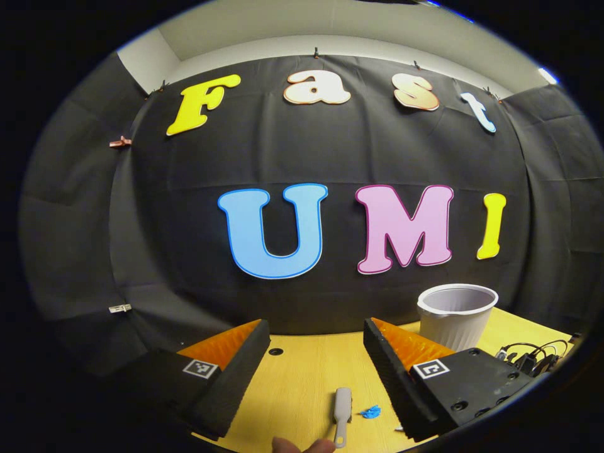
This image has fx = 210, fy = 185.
Q1. Estimate the true distance between the surface at 292,134 and the surface at 414,137. I need it in millimetres. Roughly is fine. Answer in a sentence.
A1. It comes to 399 mm.

Q2. Quick one: depth of the surface at 350,312 in millimetres? Roughly is fine. Tell me briefly.
A2. 621 mm or so.

Q3. Looking at this photo, what's the depth of the surface at 292,134 in millimetres? Roughly is fine. Answer in a sentence.
A3. It's about 565 mm away.

Q4. In this picture, how far from the camera is the surface at 311,187 in millimetres? Roughly is fine. Answer in a sentence.
A4. It's about 569 mm away.

Q5. Find the distance between the surface at 350,312 and the surface at 311,187. I need it in millimetres. Roughly is fine. Answer in a sentence.
A5. My estimate is 485 mm.

Q6. Compare the depth of the surface at 285,332 and the surface at 414,137; which is closer to the camera? Tell me briefly.
A6. Going with the surface at 414,137.

Q7. Estimate the distance that separates the surface at 438,148 and the surface at 285,332. I need it in millimetres. Roughly is fine. Tell me briefly.
A7. About 934 mm, straight-line.

